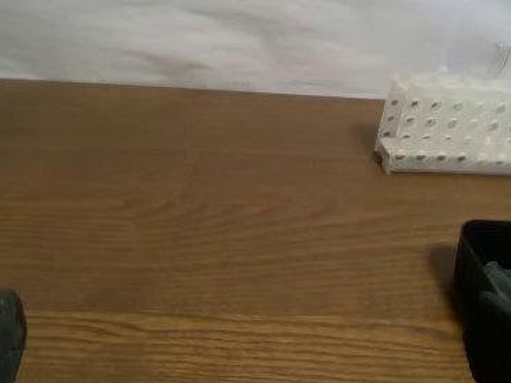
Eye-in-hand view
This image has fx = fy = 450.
L/R of the translucent white perforated plastic rack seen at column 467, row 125 w.r.t. gripper: Right.
